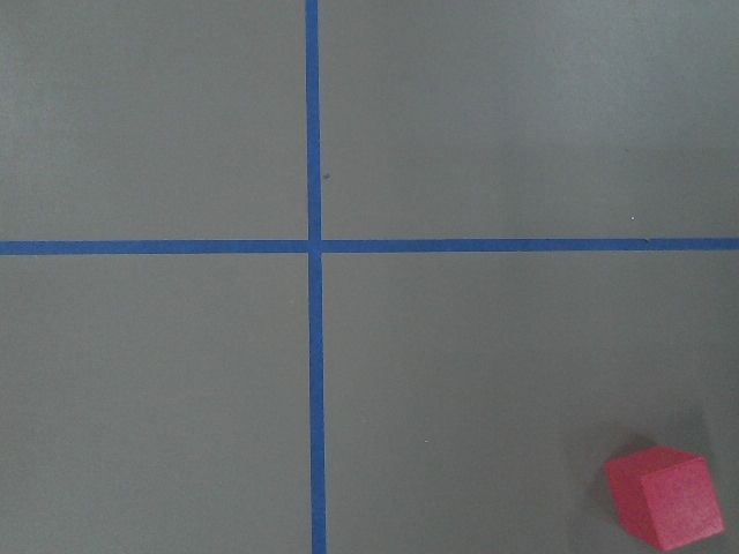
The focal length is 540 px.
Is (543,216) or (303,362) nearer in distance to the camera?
(303,362)

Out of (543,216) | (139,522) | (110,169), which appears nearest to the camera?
(139,522)

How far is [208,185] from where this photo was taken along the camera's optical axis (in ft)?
1.319

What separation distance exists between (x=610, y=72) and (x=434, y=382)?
0.299m

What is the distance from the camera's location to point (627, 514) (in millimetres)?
386

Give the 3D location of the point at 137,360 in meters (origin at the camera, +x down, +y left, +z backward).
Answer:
(0.058, 0.165, -0.381)

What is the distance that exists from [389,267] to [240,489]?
192 millimetres

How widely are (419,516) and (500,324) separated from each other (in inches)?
6.01

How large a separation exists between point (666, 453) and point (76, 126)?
0.497m

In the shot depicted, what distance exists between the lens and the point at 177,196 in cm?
39.8

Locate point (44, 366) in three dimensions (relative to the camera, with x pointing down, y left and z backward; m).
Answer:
(0.061, 0.227, -0.374)

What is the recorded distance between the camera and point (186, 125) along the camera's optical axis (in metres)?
0.406

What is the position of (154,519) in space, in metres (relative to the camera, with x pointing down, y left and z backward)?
(0.166, 0.148, -0.368)

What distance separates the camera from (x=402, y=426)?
39.3cm

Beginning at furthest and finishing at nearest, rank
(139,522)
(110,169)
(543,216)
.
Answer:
(543,216) > (110,169) > (139,522)

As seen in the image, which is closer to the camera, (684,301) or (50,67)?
(50,67)

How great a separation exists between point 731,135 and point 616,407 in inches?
10.02

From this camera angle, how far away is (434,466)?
39.2 centimetres

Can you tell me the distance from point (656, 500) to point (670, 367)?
0.110m

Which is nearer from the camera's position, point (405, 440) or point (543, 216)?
point (405, 440)

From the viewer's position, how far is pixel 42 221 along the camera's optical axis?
386 millimetres

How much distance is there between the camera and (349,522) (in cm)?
38.1

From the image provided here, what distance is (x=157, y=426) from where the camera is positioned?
376mm
